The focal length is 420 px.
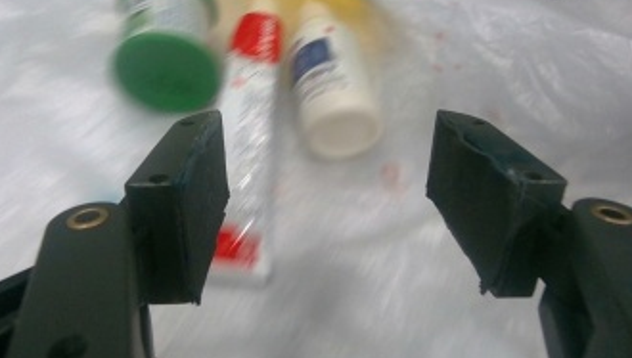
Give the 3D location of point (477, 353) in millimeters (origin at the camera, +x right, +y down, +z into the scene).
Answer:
(51, 55, 133)

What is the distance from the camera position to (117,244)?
0.07 metres

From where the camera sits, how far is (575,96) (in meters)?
0.21

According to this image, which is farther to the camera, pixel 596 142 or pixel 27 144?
pixel 596 142

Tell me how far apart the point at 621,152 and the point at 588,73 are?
5.4cm

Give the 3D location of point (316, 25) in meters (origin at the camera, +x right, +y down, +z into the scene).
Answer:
(0.000, -0.075, 0.202)

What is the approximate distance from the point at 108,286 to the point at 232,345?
72 mm

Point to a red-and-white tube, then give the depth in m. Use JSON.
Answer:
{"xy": [249, 133], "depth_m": 0.156}

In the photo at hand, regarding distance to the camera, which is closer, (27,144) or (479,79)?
(27,144)

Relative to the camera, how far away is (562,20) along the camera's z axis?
9.77 inches

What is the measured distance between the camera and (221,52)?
19.0 centimetres

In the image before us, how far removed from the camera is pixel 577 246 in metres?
0.07

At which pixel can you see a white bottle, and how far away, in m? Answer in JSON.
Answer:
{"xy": [332, 85], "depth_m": 0.168}

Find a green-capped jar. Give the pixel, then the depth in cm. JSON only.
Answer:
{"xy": [167, 46], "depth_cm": 14.6}

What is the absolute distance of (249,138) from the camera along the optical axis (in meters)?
0.15

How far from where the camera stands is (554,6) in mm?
255

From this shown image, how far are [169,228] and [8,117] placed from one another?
0.12 m

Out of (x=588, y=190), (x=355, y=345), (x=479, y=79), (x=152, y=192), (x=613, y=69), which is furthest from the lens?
(x=613, y=69)

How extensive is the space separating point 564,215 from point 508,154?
0.02 metres

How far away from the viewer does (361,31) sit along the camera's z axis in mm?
214
